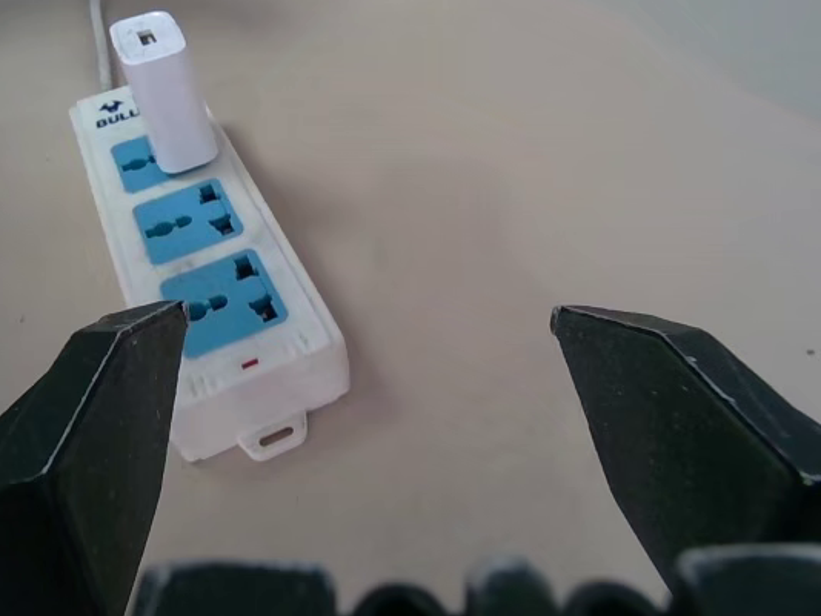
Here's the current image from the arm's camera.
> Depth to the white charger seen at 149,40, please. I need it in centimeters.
21.3 cm.
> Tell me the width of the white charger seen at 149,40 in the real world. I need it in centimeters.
2.2 cm.
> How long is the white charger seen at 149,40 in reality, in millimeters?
57 mm.
